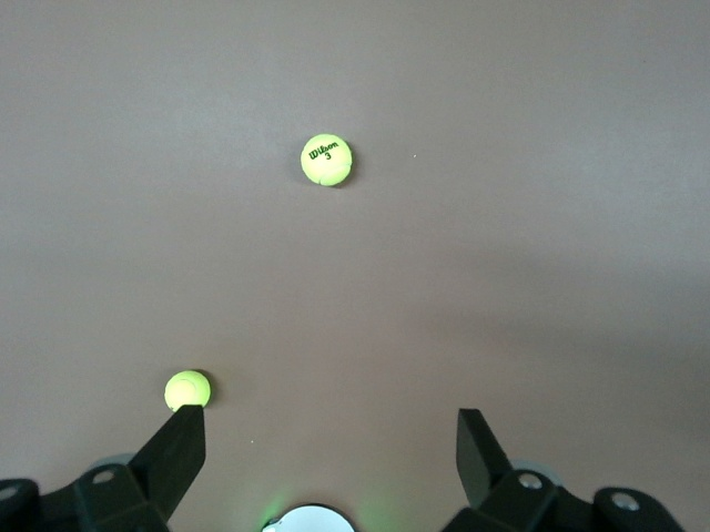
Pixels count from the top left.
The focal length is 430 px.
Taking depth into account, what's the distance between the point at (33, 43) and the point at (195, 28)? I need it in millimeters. Approximately 245 mm.
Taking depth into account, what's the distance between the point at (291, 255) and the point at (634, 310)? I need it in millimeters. Approximately 520 mm.
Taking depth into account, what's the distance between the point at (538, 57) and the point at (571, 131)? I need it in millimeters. Approximately 110 mm.
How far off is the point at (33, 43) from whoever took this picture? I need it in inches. Approximately 24.6 in.
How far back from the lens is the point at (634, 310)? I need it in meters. Approximately 0.634 m.
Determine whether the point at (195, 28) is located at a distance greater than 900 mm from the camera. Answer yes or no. No.
